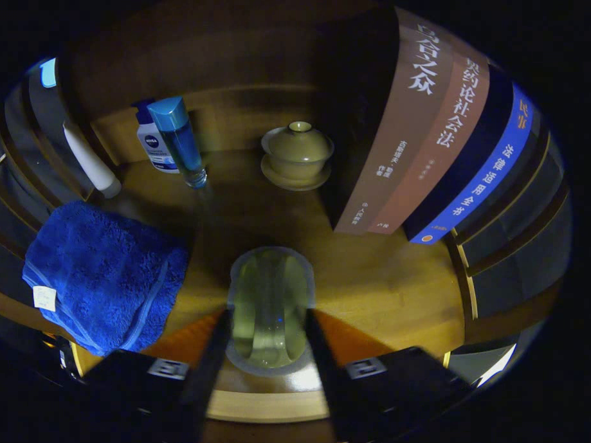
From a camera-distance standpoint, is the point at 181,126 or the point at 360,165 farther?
the point at 181,126

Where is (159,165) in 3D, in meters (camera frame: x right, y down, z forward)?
(-0.200, -0.100, 0.257)

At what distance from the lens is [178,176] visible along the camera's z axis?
0.27m

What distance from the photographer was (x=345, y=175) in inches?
7.48

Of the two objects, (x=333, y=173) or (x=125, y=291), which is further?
(x=333, y=173)

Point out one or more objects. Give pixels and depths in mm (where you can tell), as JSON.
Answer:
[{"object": "white cylinder", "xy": [92, 160]}, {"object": "blue-capped clear bottle", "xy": [180, 141]}, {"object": "saucer", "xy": [296, 184], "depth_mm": 246}, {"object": "folded blue towel", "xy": [104, 276], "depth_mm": 116}, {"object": "wooden countertop", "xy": [387, 292], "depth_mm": 193}, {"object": "blue label", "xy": [154, 144], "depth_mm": 213}]

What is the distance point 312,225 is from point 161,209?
195 mm

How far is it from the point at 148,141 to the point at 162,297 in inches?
8.74

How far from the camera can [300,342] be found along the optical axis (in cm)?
13.0

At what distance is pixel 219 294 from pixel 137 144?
0.30m

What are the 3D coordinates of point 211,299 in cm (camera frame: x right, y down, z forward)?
(-7.8, 8.5, 17.5)

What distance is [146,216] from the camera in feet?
0.74

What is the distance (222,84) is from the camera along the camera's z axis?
0.20 meters

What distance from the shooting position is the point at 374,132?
116mm

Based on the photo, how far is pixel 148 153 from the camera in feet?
0.76

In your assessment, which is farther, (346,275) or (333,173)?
(333,173)

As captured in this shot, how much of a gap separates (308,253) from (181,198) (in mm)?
182

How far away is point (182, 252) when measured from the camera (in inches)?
6.97
